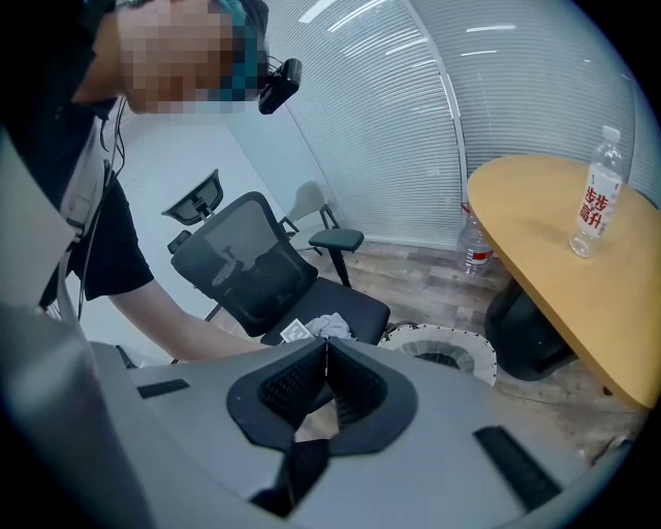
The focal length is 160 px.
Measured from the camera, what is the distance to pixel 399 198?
3.611ft

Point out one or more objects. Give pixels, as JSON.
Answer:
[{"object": "water bottle", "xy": [595, 207]}]

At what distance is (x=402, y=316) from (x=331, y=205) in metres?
1.251

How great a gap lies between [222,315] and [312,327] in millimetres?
1918

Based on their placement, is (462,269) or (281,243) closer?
(281,243)

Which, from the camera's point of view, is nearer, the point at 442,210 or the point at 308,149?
the point at 442,210

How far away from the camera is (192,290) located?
167.5 cm

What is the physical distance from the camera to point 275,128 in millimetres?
1188

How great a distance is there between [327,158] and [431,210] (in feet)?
3.043

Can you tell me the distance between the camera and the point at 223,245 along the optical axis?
0.629 m

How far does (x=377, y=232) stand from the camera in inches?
58.99

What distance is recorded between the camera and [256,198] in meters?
0.678

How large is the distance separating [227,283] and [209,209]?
1.261 feet

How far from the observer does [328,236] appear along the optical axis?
54.7 cm

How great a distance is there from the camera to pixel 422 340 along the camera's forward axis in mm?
544

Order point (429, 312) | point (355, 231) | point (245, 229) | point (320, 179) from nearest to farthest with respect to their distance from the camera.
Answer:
1. point (355, 231)
2. point (245, 229)
3. point (429, 312)
4. point (320, 179)

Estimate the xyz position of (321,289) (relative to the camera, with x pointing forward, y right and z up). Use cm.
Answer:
(78.8, -5.0, -13.7)

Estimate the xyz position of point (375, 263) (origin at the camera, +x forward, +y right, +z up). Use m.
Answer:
(1.389, 0.398, -0.010)
